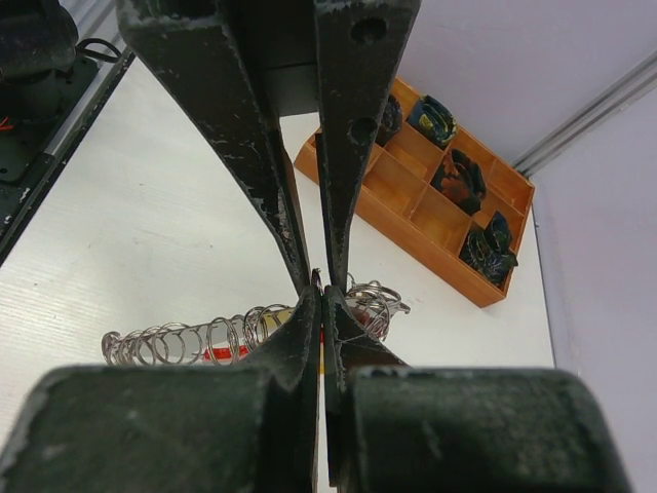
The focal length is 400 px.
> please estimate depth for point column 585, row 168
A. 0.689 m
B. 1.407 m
A.
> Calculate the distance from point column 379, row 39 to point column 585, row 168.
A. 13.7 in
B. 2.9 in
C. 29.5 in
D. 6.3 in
C.
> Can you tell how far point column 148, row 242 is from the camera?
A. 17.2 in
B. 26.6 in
A.
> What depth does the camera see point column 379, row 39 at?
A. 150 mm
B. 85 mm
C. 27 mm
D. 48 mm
B.
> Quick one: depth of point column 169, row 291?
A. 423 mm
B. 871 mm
A.
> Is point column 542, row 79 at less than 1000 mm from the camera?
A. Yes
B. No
A.
